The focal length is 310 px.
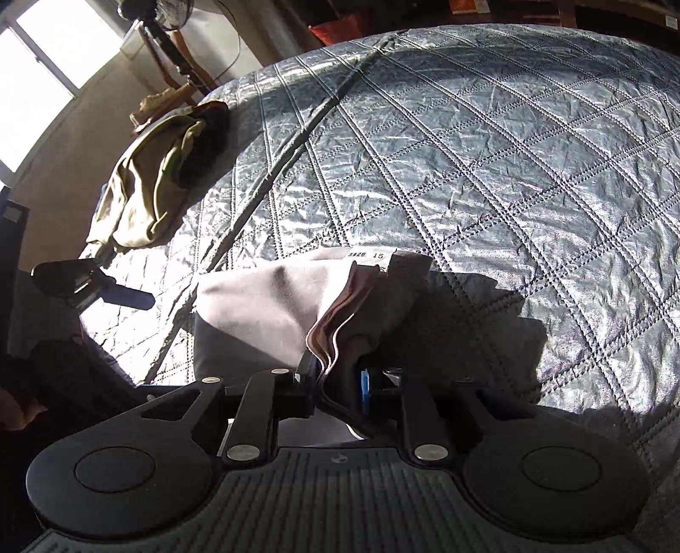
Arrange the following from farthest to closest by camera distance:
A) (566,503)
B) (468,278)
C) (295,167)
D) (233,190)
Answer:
(233,190), (295,167), (468,278), (566,503)

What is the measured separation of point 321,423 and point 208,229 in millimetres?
255

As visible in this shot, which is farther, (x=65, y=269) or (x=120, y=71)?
(x=120, y=71)

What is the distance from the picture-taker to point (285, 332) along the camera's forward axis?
0.153 m

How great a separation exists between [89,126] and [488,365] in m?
2.634

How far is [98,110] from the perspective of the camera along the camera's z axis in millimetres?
1552

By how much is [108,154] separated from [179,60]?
1.346m

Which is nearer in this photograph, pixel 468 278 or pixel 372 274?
pixel 372 274

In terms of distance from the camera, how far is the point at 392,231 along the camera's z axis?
0.200 metres

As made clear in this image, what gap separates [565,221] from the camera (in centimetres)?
14.7

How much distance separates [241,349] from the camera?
160mm

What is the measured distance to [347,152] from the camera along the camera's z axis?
0.268 m

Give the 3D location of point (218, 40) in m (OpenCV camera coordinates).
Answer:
(-0.515, -1.051, 0.990)

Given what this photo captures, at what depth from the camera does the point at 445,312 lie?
159 mm

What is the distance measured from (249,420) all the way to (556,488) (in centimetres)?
6.8

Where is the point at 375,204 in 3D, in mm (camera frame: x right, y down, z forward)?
(27, -57, 219)

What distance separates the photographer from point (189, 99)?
122.6cm

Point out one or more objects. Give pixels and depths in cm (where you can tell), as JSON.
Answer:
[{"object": "small printed label", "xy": [368, 255]}, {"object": "quilted grey bedspread", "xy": [488, 161], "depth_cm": 19.4}, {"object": "pale folded cloth", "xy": [272, 297], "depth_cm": 15.8}]
